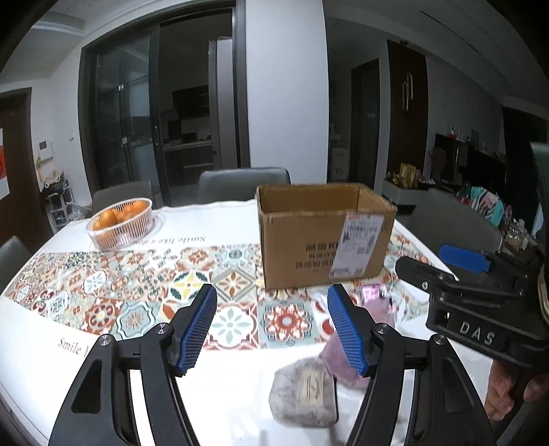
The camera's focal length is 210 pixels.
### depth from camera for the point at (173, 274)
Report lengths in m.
The point at (173, 274) sits about 0.418 metres away.

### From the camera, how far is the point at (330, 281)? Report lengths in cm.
Roughly 37.7 centimetres.

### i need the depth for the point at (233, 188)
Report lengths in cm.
I'd estimate 79.3 centimetres.

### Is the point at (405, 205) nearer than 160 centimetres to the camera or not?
no

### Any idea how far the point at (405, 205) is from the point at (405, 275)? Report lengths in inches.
roughly 102.5 inches

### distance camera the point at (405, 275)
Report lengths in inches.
Estimated at 5.1 inches.

